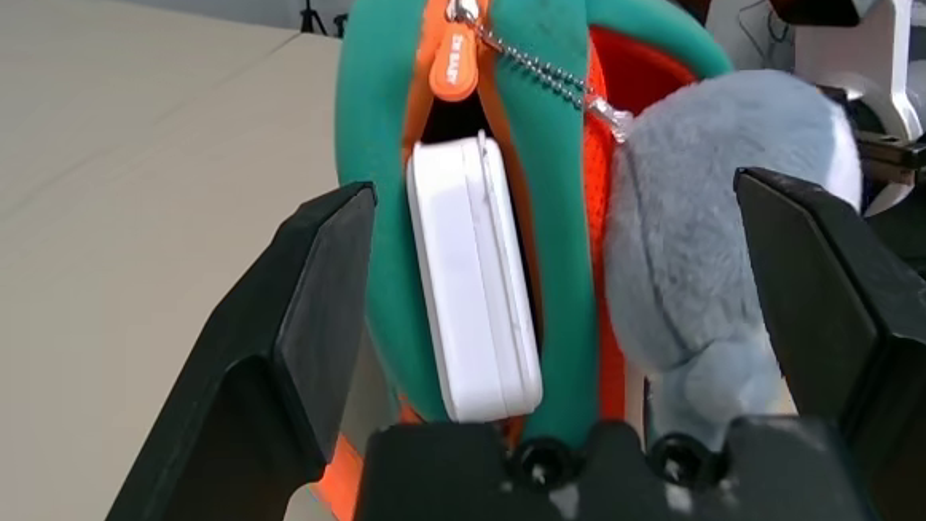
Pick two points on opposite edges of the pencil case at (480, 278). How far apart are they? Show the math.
True size ≈ 3.0 cm
Edges: (423, 288), (522, 272)
Size in pixels = √((522 − 423)² + (288 − 272)²) = 100 px
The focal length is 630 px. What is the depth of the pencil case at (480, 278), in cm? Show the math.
Distance from the camera = focal length × true size / size in pixels = 630 × 3.0 / 100 = 18.9 cm
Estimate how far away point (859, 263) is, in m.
0.083
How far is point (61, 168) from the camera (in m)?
0.481
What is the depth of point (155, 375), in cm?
33.2
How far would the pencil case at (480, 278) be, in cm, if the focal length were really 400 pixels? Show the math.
Distance from the camera = focal length × true size / size in pixels = 400 × 3.0 / 100 = 12.0 cm
